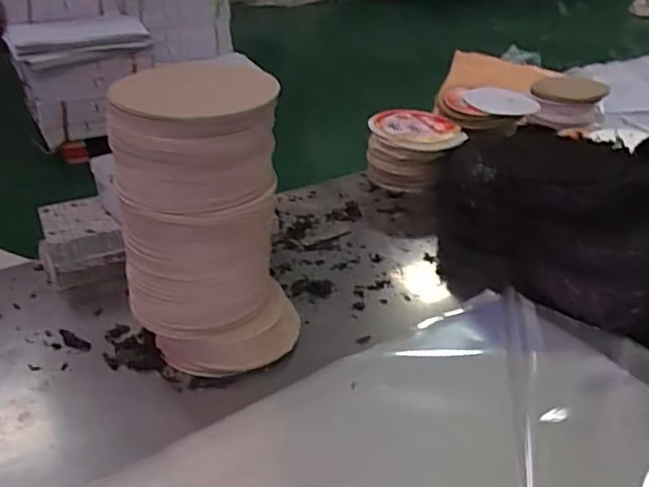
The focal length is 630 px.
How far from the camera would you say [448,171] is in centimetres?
105.2

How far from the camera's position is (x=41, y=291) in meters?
0.84

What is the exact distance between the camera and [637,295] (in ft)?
2.41

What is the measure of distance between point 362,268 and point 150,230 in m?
0.37

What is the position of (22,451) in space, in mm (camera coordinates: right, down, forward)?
(-307, 211, 638)

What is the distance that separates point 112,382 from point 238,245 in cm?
23.2

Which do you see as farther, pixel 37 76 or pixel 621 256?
pixel 37 76

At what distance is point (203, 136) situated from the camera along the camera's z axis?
1.795 feet

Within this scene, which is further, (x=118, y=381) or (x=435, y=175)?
(x=435, y=175)

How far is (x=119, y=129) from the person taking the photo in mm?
564

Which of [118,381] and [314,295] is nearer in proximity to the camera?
[118,381]

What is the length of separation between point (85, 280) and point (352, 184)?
492mm

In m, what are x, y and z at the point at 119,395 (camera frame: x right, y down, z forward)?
(-0.230, 0.170, 0.701)

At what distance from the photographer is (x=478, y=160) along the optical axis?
0.96 m

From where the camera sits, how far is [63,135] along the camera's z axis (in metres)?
2.45

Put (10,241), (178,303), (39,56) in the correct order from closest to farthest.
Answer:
(178,303)
(10,241)
(39,56)

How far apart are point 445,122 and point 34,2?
1918 millimetres

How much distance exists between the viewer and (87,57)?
2.41 m

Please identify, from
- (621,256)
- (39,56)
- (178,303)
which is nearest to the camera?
(178,303)

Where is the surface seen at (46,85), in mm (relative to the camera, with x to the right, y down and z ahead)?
(-1057, -603, 2386)

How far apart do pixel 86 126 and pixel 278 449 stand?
2077 mm

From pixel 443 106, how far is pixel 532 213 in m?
0.39

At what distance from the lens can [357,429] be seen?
2.062ft
